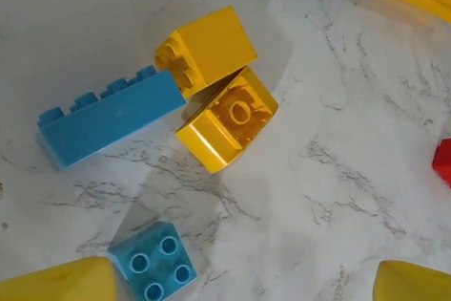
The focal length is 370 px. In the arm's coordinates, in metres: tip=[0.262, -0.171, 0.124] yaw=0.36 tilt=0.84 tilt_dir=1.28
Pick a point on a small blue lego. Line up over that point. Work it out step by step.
Small blue lego: at (152, 261)
Spot straight below the gripper: (132, 244)
Error right in the image ≈ 0.009 m
Error up in the image ≈ -0.009 m
Image right, in the arm's axes = (cos(yaw), sin(yaw)) = (cos(0.36), sin(0.36)) = (0.936, 0.352)
Image up, in the arm's axes = (-sin(yaw), cos(yaw)) = (-0.352, 0.936)
Move = error right * image right + error up * image up = 0.009 * (0.936, 0.352) + (-0.009) * (-0.352, 0.936) = (0.012, -0.005) m
New position = tip + move = (0.262, -0.171) + (0.012, -0.005) = (0.274, -0.176) m
Length of the move = sqrt(0.012^2 + (-0.005)^2) = 0.013 m
Lined up before the move (within 0.02 m)? 0.013 < 0.02, so yes
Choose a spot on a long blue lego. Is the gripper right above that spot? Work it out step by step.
Long blue lego: at (131, 103)
Spot straight below the gripper: (132, 244)
Error right in the image ≈ -0.007 m
Error up in the image ≈ 0.063 m
Image right, in the arm's axes = (cos(yaw), sin(yaw)) = (cos(0.36), sin(0.36)) = (0.936, 0.352)
Image up, in the arm's axes = (-sin(yaw), cos(yaw)) = (-0.352, 0.936)
Move = error right * image right + error up * image up = -0.007 * (0.936, 0.352) + 0.063 * (-0.352, 0.936) = (-0.029, 0.057) m
New position = tip + move = (0.262, -0.171) + (-0.029, 0.057) = (0.233, -0.114) m
Length of the move = sqrt((-0.029)^2 + 0.057^2) = 0.064 m
Lined up (within 0.02 m)? 0.064 >= 0.02, so no
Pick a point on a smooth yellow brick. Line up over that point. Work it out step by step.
Smooth yellow brick: at (211, 48)
Spot straight below the gripper: (132, 244)
Error right in the image ≈ 0.032 m
Error up in the image ≈ 0.098 m
Image right, in the arm's axes = (cos(yaw), sin(yaw)) = (cos(0.36), sin(0.36)) = (0.936, 0.352)
Image up, in the arm's axes = (-sin(yaw), cos(yaw)) = (-0.352, 0.936)
Move = error right * image right + error up * image up = 0.032 * (0.936, 0.352) + 0.098 * (-0.352, 0.936) = (-0.005, 0.103) m
New position = tip + move = (0.262, -0.171) + (-0.005, 0.103) = (0.257, -0.068) m
Length of the move = sqrt((-0.005)^2 + 0.103^2) = 0.103 m
Lined up before the move (within 0.02 m)? 0.103 >= 0.02, so no
